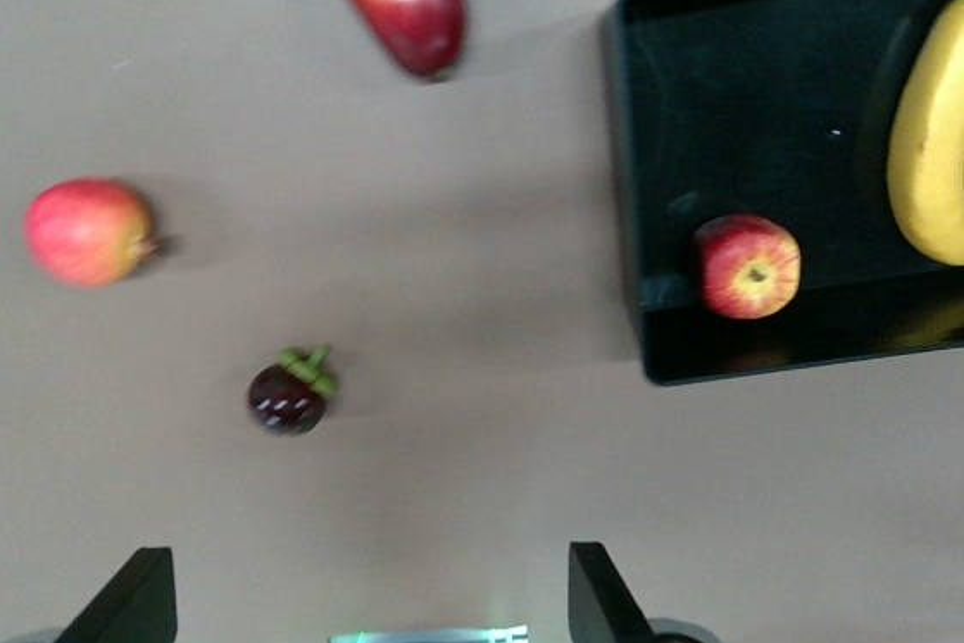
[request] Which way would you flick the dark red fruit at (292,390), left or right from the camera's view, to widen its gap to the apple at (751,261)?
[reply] Left
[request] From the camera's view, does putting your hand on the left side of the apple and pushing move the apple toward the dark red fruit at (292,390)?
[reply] No
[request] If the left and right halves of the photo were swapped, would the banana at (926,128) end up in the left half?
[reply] Yes
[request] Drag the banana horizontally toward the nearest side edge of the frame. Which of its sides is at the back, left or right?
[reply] Left
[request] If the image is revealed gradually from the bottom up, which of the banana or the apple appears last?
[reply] The banana
